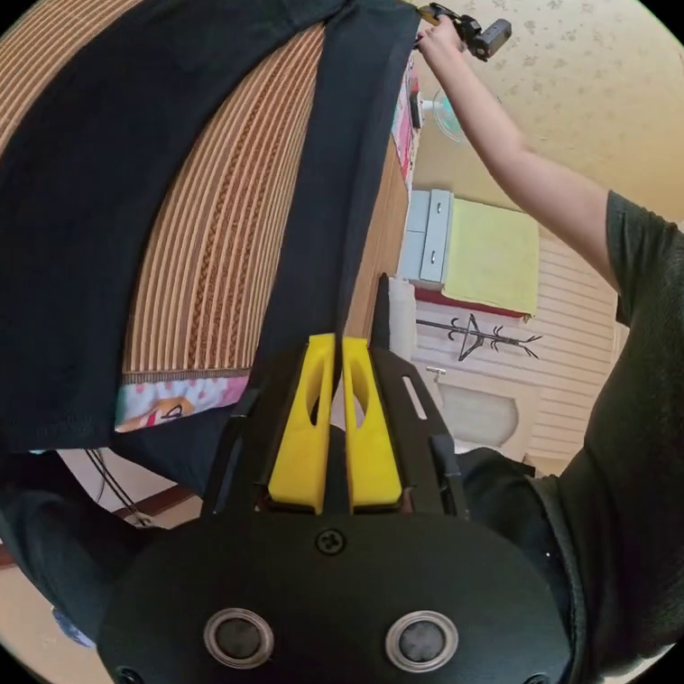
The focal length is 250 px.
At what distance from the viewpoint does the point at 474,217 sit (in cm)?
182.5

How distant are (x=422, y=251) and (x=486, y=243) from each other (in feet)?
1.890

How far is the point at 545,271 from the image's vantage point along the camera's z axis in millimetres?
1855

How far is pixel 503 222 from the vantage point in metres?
1.759

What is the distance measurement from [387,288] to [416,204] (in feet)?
4.903

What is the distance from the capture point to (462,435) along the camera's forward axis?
2.060 meters

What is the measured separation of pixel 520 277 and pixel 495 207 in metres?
0.657

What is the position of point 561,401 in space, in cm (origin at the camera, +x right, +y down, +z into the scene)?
(203.0, 54.5, 178.3)

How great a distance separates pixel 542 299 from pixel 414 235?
1.326 meters

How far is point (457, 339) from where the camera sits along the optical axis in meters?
2.057

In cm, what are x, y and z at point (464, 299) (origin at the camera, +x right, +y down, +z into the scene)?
(97.1, -34.0, 186.7)

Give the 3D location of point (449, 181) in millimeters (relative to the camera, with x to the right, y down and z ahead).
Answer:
(863, -1285, 1695)

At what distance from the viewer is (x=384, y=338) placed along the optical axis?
0.856 metres

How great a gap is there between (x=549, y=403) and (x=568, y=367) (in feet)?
1.236

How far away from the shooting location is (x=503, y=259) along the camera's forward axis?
1.769 meters

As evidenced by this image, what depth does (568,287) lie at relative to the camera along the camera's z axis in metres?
1.787

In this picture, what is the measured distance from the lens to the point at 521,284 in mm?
1726

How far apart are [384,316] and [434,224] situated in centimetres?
144.2
